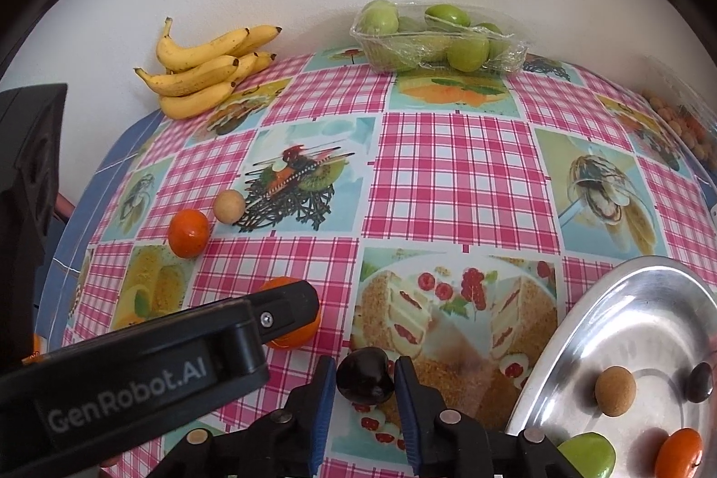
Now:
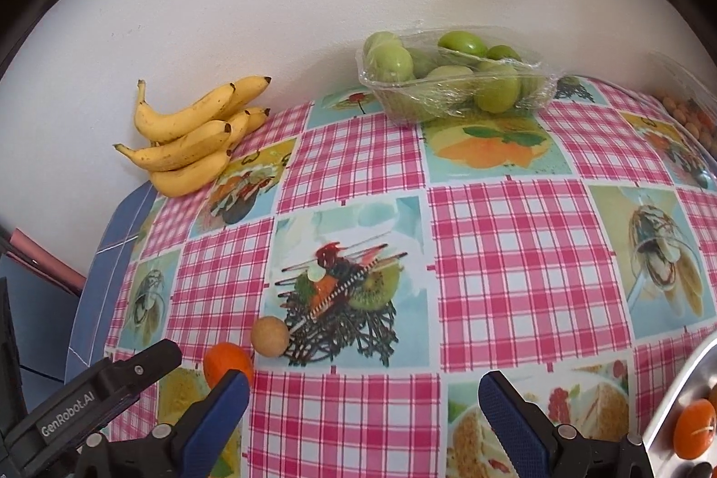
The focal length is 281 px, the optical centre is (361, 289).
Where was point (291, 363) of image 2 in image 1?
[241, 230]
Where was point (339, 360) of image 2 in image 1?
[279, 226]
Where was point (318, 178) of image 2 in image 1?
[300, 103]
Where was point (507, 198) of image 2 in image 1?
[451, 125]
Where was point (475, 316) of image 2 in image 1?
[401, 199]
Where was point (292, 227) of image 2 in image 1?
[270, 135]
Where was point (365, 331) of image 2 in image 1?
[305, 205]
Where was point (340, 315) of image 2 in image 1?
[289, 194]
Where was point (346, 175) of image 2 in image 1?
[323, 101]
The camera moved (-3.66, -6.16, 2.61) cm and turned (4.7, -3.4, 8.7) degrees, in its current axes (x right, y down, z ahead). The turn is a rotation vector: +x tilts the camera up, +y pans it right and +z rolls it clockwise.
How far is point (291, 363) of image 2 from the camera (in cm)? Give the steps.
Same point in image 1: (241, 230)
Lens distortion: too large to triangulate
Depth by eye: about 17.1 cm
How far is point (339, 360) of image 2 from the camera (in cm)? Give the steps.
Same point in image 1: (279, 226)
Lens distortion: small
Without the rotation = (279, 226) rotated by (-4.7, 3.4, -8.7) degrees = (291, 262)
Parallax in y = 262 - 360 = -98 px
Pixels from centre = 262 - 289 = -27 px
Depth = (focal length * move down - pixels from centre * move ahead) / parallax = (281 * (-6.16) - (-27) * 2.61) / (-98) = (-1730.96 - (-70.47)) / (-98) = -1660.49 / (-98) = 16.9 cm
